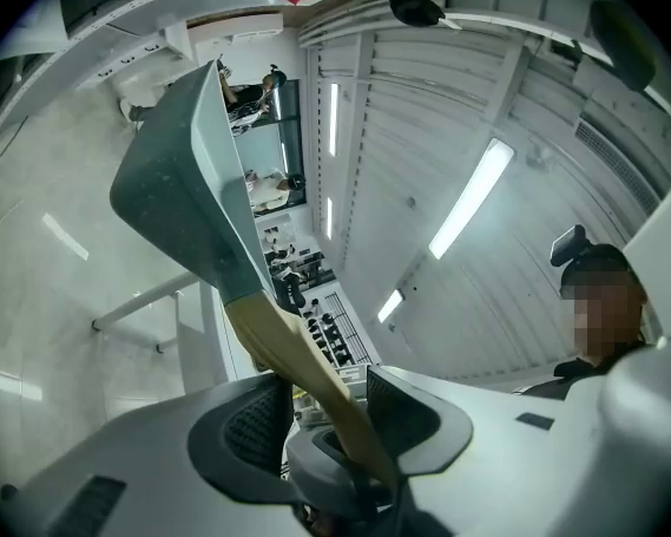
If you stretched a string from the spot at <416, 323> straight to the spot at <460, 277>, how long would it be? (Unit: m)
Around 1.513 metres.

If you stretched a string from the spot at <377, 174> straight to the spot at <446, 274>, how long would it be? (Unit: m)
Around 1.913 metres.

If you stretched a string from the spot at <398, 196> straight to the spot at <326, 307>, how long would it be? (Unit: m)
Around 3.045 metres.

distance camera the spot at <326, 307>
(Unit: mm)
The depth is 4429 millimetres.

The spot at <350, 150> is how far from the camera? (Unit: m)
The spot at <350, 150> sits about 2.984 metres away.

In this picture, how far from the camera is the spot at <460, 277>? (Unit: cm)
Somewhere near 197.4 centimetres.

